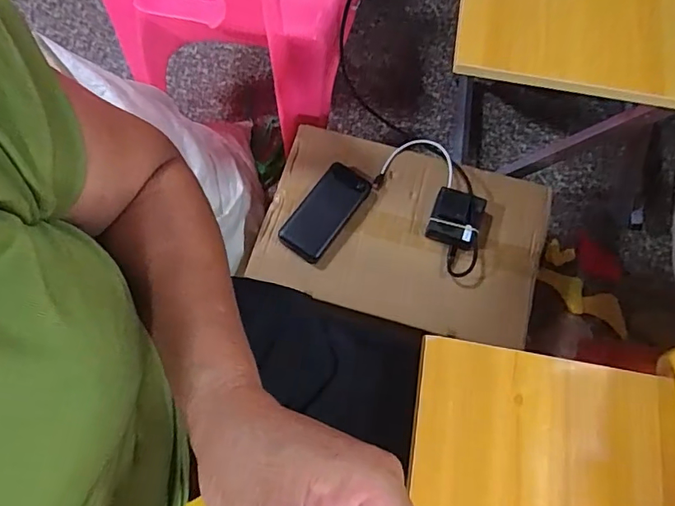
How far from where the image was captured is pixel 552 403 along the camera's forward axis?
0.39 metres

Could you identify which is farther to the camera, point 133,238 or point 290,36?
point 290,36

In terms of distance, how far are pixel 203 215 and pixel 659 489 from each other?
14.80 inches

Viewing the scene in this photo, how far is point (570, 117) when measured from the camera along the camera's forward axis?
3.631 ft

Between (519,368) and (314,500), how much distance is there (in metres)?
0.26

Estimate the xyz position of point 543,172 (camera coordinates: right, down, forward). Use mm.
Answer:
(422, -167, 1045)

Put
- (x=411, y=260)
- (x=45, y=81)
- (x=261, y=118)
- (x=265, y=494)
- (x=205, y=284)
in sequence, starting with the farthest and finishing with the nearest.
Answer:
(x=261, y=118)
(x=411, y=260)
(x=205, y=284)
(x=45, y=81)
(x=265, y=494)

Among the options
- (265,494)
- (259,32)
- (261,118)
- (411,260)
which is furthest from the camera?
(261,118)

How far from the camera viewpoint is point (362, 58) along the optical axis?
1120mm

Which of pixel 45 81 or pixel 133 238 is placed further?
pixel 133 238

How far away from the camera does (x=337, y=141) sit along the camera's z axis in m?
0.82

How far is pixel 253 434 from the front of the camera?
0.20m

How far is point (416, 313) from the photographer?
2.537 feet

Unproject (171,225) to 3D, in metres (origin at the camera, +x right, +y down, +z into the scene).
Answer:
(-0.098, -0.016, 0.286)

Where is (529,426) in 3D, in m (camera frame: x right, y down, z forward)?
(0.142, 0.129, 0.378)

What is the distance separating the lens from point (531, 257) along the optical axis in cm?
78.5

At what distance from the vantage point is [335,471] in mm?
186

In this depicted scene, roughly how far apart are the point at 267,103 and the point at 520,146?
0.54 meters

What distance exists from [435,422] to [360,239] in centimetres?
41.5

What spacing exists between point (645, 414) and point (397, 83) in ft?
2.93

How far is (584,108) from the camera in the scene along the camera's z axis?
109.2cm

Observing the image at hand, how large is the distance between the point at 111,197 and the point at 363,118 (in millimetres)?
842
